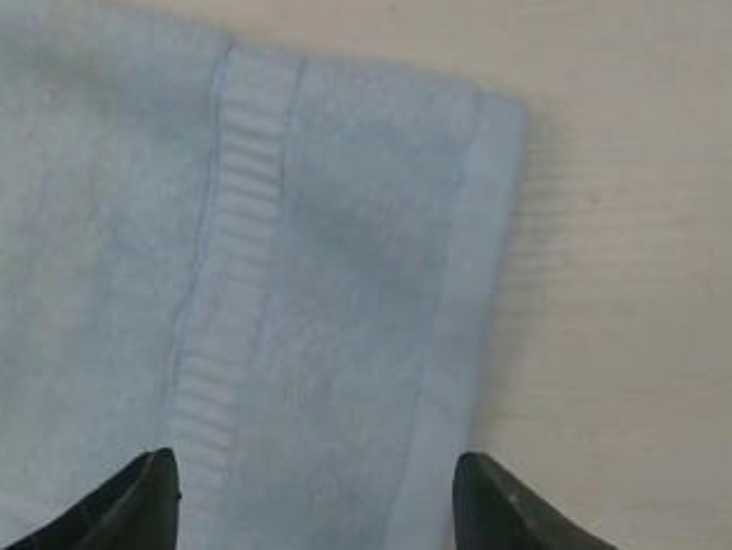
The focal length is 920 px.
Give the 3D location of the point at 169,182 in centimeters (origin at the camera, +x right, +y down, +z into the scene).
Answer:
(-5.6, -2.6, 26.4)

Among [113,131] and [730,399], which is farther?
[113,131]

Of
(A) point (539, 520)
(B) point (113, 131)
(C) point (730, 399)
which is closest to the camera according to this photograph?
(A) point (539, 520)

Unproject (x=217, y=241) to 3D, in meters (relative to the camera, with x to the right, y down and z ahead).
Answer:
(-0.042, -0.009, 0.260)

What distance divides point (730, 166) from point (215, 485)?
6.48 inches

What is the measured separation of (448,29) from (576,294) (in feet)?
0.268

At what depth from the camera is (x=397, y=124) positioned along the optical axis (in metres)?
0.259

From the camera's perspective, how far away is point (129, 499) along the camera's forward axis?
114 millimetres

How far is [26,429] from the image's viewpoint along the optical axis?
0.847 feet

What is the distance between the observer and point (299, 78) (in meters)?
0.263

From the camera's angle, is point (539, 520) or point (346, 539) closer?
point (539, 520)

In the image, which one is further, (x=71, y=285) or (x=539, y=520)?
(x=71, y=285)

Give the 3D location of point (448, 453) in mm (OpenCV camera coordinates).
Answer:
(22, 49, 248)

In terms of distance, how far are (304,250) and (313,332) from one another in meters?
0.023

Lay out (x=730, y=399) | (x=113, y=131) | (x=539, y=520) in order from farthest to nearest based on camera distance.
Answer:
1. (x=113, y=131)
2. (x=730, y=399)
3. (x=539, y=520)

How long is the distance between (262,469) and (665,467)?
10.9cm

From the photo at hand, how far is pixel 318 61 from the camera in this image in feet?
0.866

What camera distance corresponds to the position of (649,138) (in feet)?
0.836

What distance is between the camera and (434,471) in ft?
0.814

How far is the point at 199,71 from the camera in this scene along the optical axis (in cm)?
26.7

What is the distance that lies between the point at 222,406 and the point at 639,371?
0.375 feet

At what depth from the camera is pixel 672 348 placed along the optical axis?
0.812 feet

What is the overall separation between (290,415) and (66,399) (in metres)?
0.066
